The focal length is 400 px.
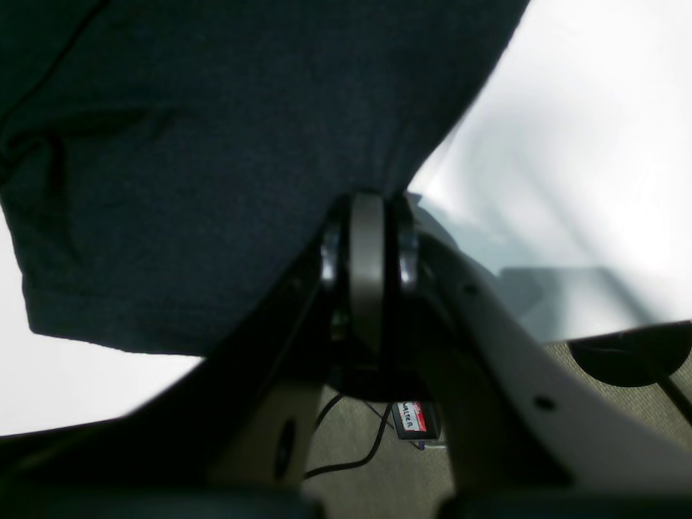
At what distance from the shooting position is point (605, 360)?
0.728 meters

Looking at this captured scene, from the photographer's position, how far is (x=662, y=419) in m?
0.735

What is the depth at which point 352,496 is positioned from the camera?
1.034 m

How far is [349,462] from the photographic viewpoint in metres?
1.013

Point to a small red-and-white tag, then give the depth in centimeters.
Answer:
(414,419), 83.1 centimeters

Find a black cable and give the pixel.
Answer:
[361, 463]

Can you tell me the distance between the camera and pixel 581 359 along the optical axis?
744 mm

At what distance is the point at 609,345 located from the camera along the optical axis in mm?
719

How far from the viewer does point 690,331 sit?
2.207 feet

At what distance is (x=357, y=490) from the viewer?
102.3 centimetres
